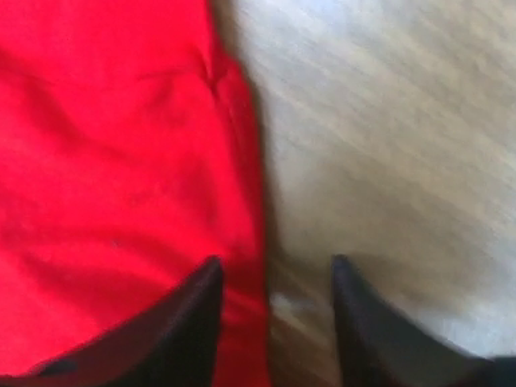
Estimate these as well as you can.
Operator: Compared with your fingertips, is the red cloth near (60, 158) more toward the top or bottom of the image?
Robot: The red cloth near (60, 158) is closer to the top edge than the fingertips.
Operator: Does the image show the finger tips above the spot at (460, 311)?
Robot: Yes.
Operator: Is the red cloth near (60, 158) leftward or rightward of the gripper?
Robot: The red cloth near (60, 158)? left.
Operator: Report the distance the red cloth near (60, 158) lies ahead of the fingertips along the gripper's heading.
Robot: 1.1 inches or so.
